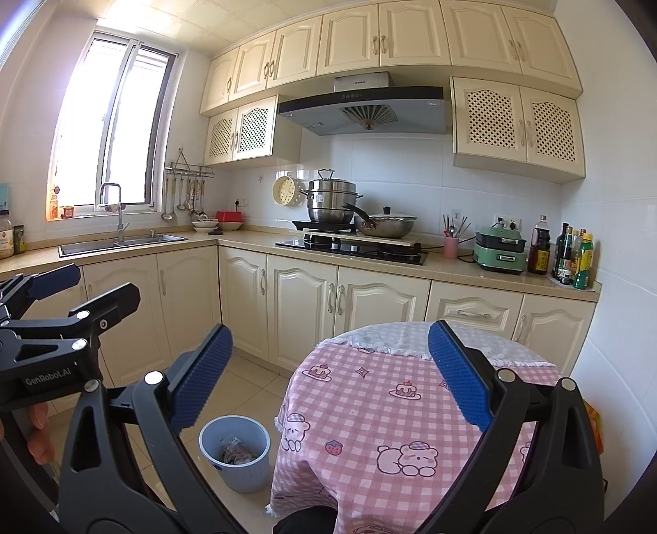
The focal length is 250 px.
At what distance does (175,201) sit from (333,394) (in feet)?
6.177

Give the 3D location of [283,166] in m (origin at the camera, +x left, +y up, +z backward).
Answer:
(0.361, 0.678, -1.876)

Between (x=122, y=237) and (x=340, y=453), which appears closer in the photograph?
(x=340, y=453)

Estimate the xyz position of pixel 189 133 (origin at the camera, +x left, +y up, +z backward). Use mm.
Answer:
(1138, 972, -1661)

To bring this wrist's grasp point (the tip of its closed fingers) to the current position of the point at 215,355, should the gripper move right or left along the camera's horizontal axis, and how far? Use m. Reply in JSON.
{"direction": "left", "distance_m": 0.049}

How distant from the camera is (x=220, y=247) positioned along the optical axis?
1465 millimetres

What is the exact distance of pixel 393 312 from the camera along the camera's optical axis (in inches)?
40.79

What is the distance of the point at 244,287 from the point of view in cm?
141.0

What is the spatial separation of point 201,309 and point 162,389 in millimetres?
1553

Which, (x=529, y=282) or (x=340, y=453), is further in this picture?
(x=529, y=282)

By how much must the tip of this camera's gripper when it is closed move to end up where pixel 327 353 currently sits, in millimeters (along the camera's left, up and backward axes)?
(7, -169, -366)

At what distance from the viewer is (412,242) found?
1.129 m

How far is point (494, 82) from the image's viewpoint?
0.874 m

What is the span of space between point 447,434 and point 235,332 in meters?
1.498

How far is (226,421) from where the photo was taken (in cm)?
72.2

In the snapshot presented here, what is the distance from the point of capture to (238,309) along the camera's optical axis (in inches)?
57.54

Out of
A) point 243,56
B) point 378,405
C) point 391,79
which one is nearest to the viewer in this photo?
point 378,405

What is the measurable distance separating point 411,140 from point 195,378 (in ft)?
5.436

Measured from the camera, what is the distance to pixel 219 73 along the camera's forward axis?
155.8cm

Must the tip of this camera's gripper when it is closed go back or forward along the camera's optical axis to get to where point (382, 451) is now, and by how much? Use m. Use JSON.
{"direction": "forward", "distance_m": 0.118}

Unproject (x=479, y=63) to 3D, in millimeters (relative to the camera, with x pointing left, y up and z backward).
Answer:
(-725, 921, -800)

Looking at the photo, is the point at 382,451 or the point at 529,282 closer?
the point at 382,451

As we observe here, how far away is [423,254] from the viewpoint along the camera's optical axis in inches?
51.12

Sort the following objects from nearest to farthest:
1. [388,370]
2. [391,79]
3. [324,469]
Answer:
[324,469] < [388,370] < [391,79]

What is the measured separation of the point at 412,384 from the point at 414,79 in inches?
55.50

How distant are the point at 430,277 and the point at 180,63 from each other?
7.915 feet

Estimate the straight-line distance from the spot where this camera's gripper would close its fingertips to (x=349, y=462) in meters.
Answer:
0.239
